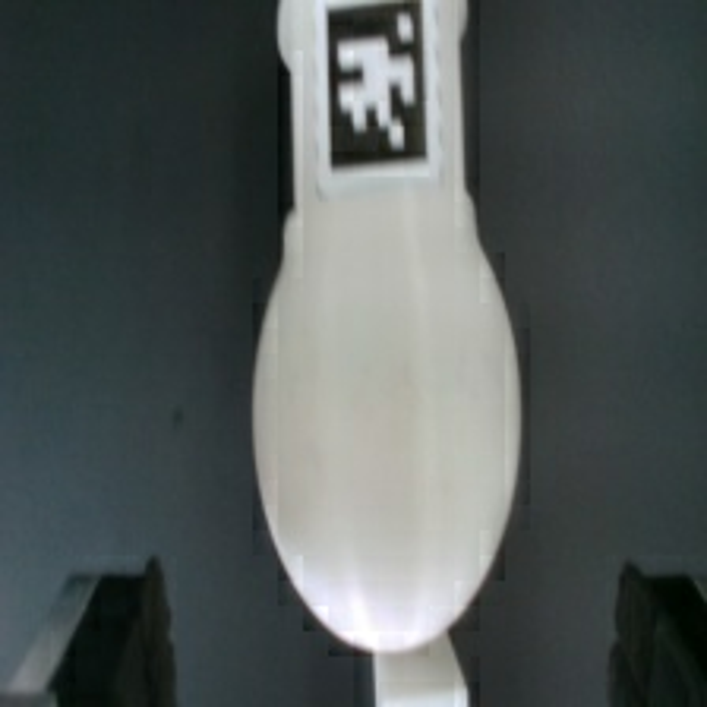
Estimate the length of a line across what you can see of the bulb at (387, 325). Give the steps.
Actual size: about 5.0 cm
Edge pixels: (266, 325), (506, 325)
Size in pixels = 506 - 266 = 240 px
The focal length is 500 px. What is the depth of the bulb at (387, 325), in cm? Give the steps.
Distance from the camera = focal length * actual size / size in pixels = 500 * 5.0 / 240 = 10.4 cm
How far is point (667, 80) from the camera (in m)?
0.15
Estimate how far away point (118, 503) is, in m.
0.14
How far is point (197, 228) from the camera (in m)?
0.14
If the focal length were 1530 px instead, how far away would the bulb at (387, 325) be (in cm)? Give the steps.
Distance from the camera = focal length * actual size / size in pixels = 1530 * 5.0 / 240 = 31.9 cm
